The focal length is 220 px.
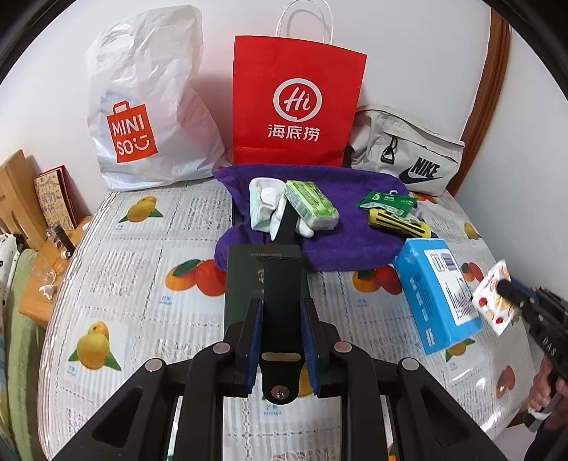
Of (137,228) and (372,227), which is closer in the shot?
(137,228)

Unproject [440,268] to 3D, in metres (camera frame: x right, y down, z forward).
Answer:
(0.213, 0.047, 0.245)

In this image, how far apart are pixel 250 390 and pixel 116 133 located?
38.8 centimetres

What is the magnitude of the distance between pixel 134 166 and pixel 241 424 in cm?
39.7

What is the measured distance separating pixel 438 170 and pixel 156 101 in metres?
0.60

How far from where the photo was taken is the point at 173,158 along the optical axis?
1.064 ft

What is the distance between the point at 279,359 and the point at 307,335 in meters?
0.03

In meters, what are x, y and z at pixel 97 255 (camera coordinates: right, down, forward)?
(-0.286, 0.031, 0.253)

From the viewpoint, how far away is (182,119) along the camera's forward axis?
0.922ft

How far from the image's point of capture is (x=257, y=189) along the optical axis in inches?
12.24

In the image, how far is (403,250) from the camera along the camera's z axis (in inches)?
11.21

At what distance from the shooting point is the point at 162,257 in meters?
0.27

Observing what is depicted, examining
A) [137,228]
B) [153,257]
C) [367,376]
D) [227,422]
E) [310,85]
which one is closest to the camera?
[367,376]

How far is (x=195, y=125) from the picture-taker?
12.45 inches

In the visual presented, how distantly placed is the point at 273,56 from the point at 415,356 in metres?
0.49

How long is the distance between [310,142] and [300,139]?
2.1 centimetres

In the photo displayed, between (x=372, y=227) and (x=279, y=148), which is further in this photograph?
(x=279, y=148)

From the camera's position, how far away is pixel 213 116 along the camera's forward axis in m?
0.42

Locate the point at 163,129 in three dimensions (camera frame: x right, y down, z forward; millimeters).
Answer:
(-177, -155, 273)

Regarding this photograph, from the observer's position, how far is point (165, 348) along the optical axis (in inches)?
7.48

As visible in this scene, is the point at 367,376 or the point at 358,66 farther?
the point at 358,66

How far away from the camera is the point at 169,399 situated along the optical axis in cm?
5.6

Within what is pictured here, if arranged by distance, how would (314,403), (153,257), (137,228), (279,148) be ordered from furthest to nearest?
(279,148) → (137,228) → (153,257) → (314,403)
